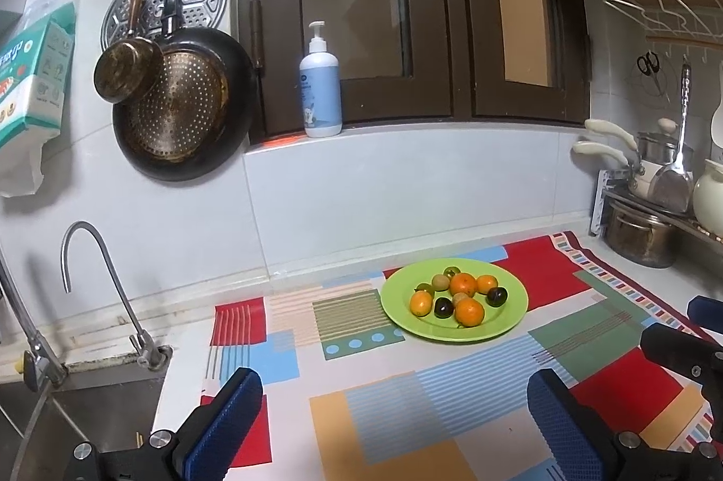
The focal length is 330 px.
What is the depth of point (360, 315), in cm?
47.5
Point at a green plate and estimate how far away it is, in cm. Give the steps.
Location: (399, 286)
Edges: (381, 300), (527, 300)
Size in pixels = 527 - 381 = 146 px
True size ~ 21.6 cm
Distance from the camera = focal length * true size / size in pixels = 330 * 21.6 / 146 = 48.8 cm
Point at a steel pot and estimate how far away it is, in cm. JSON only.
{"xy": [638, 236], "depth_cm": 53.6}
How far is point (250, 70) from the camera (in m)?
0.340
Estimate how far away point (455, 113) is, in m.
0.546
